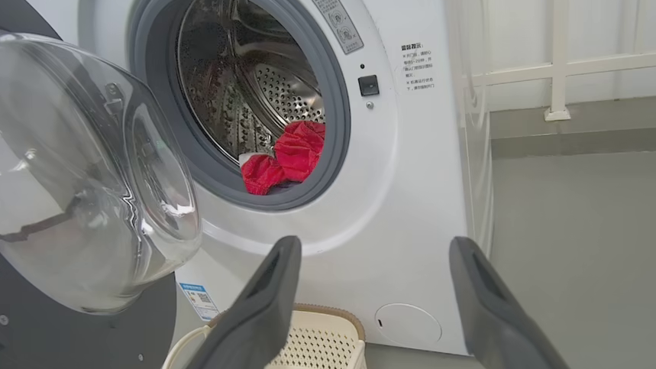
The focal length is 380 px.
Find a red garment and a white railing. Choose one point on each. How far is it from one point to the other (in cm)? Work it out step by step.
Red garment: at (300, 142), depth ≈ 55.7 cm
White railing: at (562, 67), depth ≈ 104.5 cm
Gap across the image ≈ 70.3 cm
Depth gap = 104.5 - 55.7 = 48.8 cm
Total distance = sqrt(gap across the image^2 + depth gap^2) = sqrt(70.3^2 + 48.8^2) = 85.6 cm
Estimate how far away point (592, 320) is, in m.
0.600
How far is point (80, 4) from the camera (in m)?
0.458
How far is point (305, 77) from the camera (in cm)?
74.5
